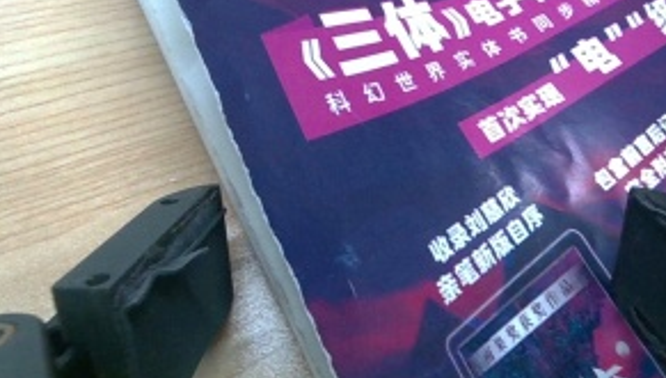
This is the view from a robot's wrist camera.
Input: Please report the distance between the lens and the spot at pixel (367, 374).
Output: 84 mm
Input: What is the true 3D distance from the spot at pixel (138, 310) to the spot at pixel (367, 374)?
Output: 39 mm
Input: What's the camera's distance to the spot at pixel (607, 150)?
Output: 111 mm
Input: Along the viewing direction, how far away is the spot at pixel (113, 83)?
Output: 127 mm
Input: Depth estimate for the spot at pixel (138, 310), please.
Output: 67 mm
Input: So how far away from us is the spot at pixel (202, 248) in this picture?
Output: 85 mm
